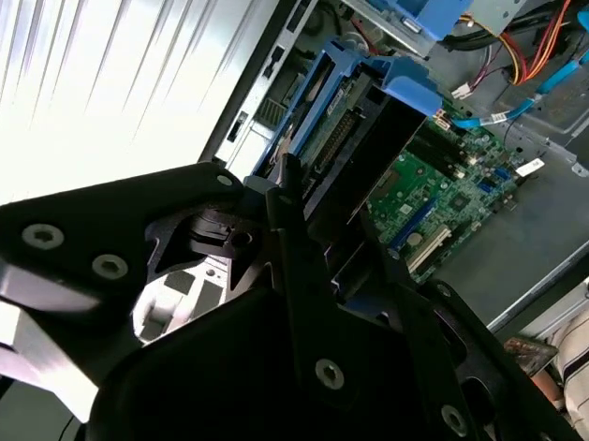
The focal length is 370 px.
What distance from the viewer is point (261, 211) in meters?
0.113

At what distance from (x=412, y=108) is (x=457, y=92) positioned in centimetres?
34.7

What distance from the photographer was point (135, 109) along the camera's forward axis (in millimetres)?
448

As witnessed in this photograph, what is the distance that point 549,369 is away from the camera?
0.803 meters

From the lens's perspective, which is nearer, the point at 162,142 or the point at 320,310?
the point at 320,310

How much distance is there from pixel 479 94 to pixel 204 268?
0.361 meters

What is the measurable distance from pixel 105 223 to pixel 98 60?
0.434m

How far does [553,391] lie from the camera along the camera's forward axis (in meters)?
0.791

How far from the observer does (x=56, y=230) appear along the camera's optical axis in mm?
69

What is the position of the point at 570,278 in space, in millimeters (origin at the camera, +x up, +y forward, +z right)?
(-57, 362, 272)

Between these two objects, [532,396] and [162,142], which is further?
[162,142]

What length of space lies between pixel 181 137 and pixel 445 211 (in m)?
0.355

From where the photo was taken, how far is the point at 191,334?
6.8cm

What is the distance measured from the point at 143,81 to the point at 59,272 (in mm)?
430

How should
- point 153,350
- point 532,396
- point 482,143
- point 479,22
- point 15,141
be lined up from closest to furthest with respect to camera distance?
1. point 153,350
2. point 532,396
3. point 479,22
4. point 482,143
5. point 15,141

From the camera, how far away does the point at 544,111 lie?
35.1 centimetres

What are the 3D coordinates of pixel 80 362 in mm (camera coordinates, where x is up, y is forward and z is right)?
(-24, 63, -37)

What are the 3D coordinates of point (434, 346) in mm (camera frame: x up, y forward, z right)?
(-30, 87, 33)

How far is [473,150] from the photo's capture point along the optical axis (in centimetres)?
44.6

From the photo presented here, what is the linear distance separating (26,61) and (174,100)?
172 millimetres

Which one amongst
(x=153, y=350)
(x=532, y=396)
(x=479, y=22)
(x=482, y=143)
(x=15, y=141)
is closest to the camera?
(x=153, y=350)

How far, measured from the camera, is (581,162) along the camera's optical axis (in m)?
0.308

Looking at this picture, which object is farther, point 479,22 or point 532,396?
point 479,22
